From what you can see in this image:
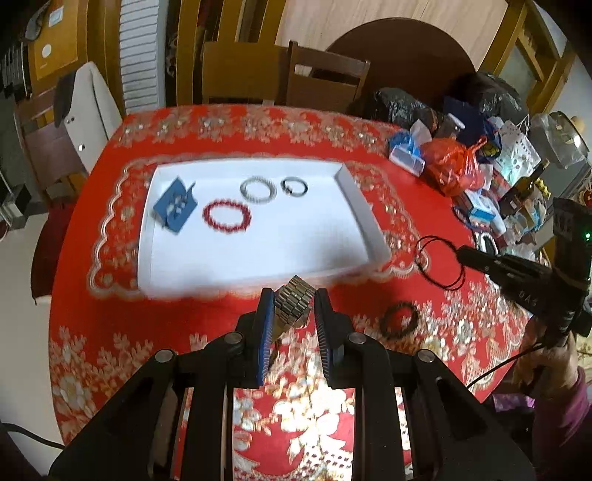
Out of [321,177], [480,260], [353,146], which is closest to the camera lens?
[480,260]

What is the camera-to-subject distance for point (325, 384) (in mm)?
231

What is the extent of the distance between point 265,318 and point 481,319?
49.6cm

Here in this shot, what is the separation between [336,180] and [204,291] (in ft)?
1.046

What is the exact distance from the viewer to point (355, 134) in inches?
22.81

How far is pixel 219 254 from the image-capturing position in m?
0.289

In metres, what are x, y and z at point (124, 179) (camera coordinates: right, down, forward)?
(-0.305, -0.114, 0.319)

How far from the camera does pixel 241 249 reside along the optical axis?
30.1 cm

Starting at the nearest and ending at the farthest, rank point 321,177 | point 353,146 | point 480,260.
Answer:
1. point 480,260
2. point 321,177
3. point 353,146

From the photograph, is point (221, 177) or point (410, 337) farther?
point (221, 177)

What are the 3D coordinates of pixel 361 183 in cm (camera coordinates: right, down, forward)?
(14.2, -12.2, 45.0)

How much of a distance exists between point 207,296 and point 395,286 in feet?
0.905

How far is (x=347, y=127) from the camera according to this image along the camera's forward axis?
59.4 centimetres

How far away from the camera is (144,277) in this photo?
22.8 centimetres

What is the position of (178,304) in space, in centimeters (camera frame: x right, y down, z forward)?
(-13.7, 7.5, 24.3)

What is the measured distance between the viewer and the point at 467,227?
1.606 ft

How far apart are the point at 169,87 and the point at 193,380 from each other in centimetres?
132.5

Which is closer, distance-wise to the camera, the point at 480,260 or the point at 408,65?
the point at 480,260

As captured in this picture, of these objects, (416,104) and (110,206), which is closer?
(110,206)

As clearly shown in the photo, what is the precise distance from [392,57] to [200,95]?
0.987m

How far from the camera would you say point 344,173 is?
0.411m

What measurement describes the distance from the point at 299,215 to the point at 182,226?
0.178 m

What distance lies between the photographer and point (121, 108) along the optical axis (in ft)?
2.337
